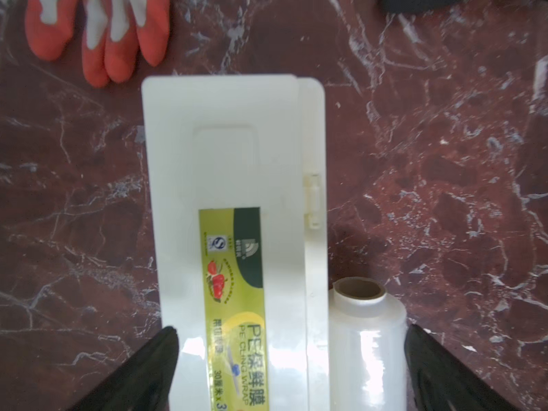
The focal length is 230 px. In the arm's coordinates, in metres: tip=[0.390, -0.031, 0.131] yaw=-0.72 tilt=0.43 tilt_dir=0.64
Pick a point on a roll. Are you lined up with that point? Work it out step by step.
Roll: at (368, 348)
Where the gripper would land: (285, 307)
Gap right in the picture ≈ 0.057 m
Gap up in the picture ≈ -0.043 m
Picture right, in the arm's axes = (cos(yaw), sin(yaw)) = (cos(-0.72), sin(-0.72)) = (0.752, -0.659)
Picture up, in the arm's axes = (-sin(yaw), cos(yaw)) = (0.659, 0.752)
Move = gap right × picture right + gap up × picture up = 0.057 × (0.752, -0.659) + (-0.043) × (0.659, 0.752) = (0.015, -0.070) m
Goal = tip + move = (0.390, -0.031) + (0.015, -0.070) = (0.405, -0.101) m
Length of the move = √(0.015² + (-0.070)²) = 0.072 m
Lined up (within 0.02 m)? 0.072 ≥ 0.02, so no
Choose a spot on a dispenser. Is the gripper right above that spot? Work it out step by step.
Dispenser: at (233, 150)
Where the gripper would land: (285, 307)
Gap right in the picture ≈ -0.025 m
Gap up in the picture ≈ 0.074 m
Picture right, in the arm's axes = (cos(yaw), sin(yaw)) = (cos(-0.72), sin(-0.72)) = (0.752, -0.659)
Picture up, in the arm's axes = (-sin(yaw), cos(yaw)) = (0.659, 0.752)
Move = gap right × picture right + gap up × picture up = -0.025 × (0.752, -0.659) + 0.074 × (0.659, 0.752) = (0.030, 0.072) m
Goal = tip + move = (0.390, -0.031) + (0.030, 0.072) = (0.420, 0.041) m
Length of the move = √(0.030² + 0.072²) = 0.078 m
Lined up (within 0.02 m)? 0.078 ≥ 0.02, so no
